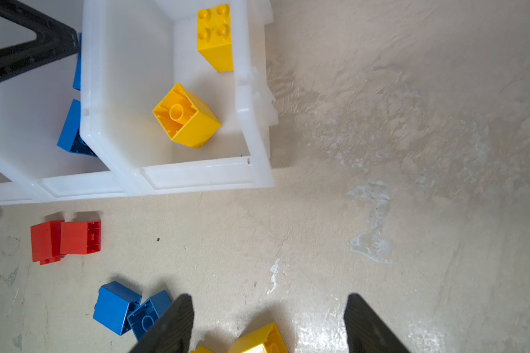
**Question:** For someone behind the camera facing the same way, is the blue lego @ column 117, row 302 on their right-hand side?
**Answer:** no

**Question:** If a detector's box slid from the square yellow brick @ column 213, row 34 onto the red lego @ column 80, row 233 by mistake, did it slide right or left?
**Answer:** left

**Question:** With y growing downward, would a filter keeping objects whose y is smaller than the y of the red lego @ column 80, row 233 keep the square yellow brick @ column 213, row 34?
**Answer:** yes

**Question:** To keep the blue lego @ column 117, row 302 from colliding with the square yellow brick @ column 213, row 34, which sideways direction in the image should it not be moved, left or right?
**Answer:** right

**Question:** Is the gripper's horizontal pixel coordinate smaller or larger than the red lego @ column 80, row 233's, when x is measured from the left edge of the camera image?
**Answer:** larger

